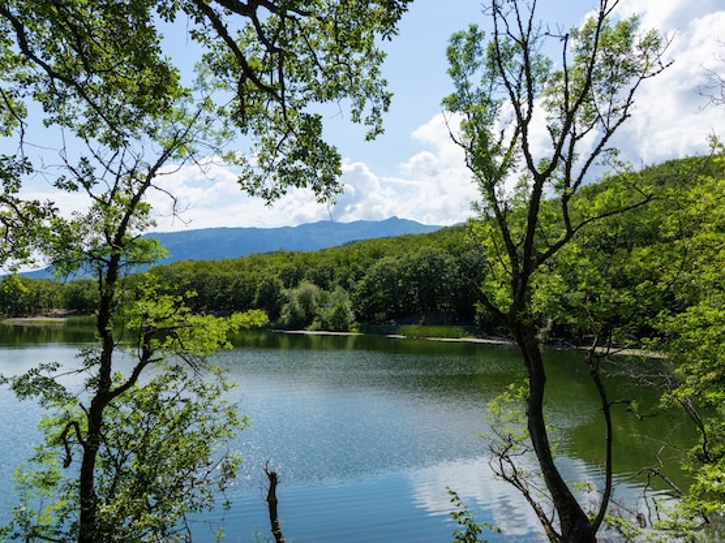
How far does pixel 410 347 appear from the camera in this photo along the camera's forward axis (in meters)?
58.2

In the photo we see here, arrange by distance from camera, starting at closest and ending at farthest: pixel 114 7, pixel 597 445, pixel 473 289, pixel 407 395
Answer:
pixel 114 7, pixel 473 289, pixel 597 445, pixel 407 395

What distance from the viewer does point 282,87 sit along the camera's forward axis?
17.1 feet

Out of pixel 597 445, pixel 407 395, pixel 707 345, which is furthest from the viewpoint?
pixel 407 395

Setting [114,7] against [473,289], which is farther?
[473,289]

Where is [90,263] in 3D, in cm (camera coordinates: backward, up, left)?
(-746, 11, 378)

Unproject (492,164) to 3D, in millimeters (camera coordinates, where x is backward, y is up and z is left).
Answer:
(-6535, 1314, -1597)

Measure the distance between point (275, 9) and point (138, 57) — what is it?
131cm

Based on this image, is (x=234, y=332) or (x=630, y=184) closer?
(x=630, y=184)

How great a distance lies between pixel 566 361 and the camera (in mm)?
43853

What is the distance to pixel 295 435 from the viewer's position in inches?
861

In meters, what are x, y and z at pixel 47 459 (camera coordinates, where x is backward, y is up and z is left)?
(-8.09, -2.83, 4.74)

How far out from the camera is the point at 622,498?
14.7m

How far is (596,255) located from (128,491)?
7259 millimetres

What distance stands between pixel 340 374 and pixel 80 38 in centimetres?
3509

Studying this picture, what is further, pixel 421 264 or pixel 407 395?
pixel 421 264

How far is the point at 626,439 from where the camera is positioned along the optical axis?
20.6 meters

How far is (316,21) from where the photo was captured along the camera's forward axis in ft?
18.1

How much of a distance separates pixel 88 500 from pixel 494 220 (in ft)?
22.1

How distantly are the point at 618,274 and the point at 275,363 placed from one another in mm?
37931

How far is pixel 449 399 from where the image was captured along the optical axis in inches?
1157

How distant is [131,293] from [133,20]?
4858mm

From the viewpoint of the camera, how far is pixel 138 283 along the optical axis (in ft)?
28.3
